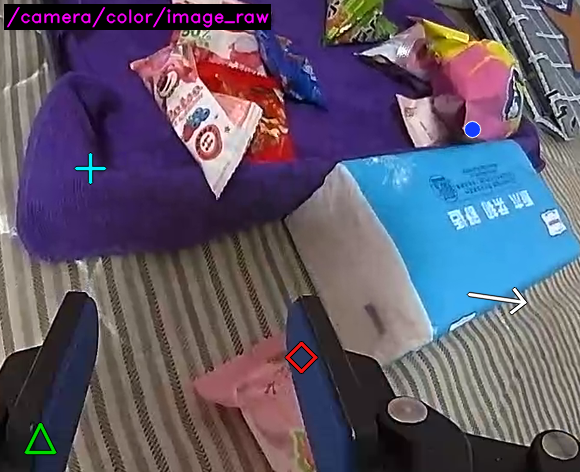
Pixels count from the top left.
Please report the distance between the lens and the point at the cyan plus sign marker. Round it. 20 cm.
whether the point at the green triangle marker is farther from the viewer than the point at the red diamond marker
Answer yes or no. No.
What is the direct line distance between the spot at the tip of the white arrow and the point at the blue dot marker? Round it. 12 cm.
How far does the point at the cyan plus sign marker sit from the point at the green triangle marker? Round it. 14 cm.
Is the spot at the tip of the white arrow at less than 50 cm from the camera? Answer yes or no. Yes.
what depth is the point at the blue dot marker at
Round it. 29 cm.
